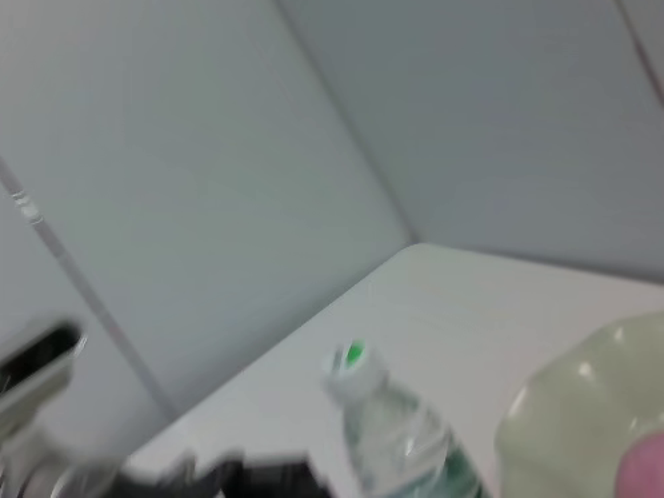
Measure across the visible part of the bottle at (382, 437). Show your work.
Physical span ≈ 5.0 cm
Opposite edges: (348, 455), (434, 412)
Apparent span = √((434 − 348)² + (455 − 412)²) = 96 px
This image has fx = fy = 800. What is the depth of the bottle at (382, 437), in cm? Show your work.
Distance = focal length × physical span ÷ apparent span = 800 × 5.0 ÷ 96 = 41.7 cm
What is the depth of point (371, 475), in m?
0.421
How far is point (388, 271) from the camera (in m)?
0.930
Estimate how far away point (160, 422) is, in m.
0.910
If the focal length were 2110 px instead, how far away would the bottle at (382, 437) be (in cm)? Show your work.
Distance = focal length × physical span ÷ apparent span = 2110 × 5.0 ÷ 96 = 109.9 cm
